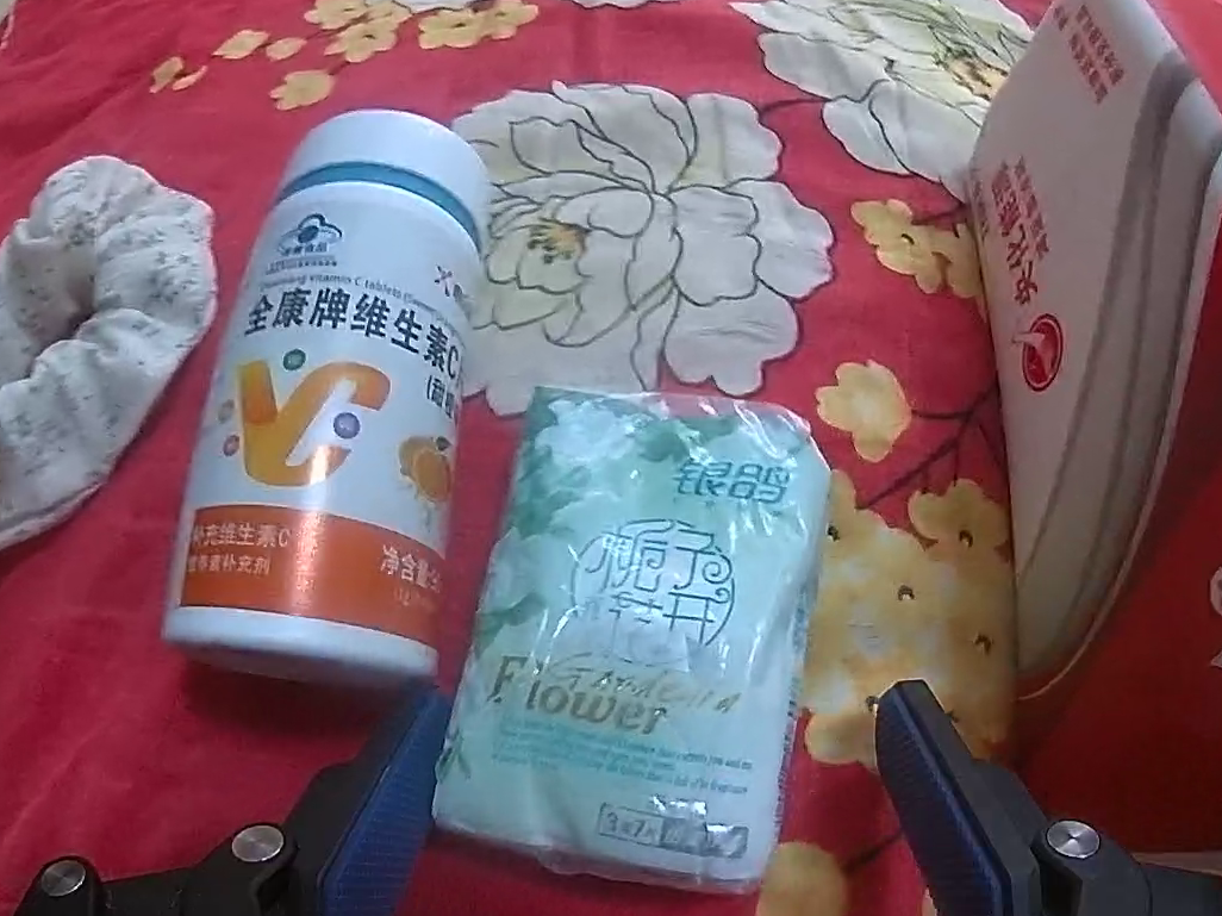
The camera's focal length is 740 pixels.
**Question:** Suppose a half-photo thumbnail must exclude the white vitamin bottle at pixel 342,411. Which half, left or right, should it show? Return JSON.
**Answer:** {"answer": "right"}

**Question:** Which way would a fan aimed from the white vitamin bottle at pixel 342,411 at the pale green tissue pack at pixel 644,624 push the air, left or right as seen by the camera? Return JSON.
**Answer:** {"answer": "right"}

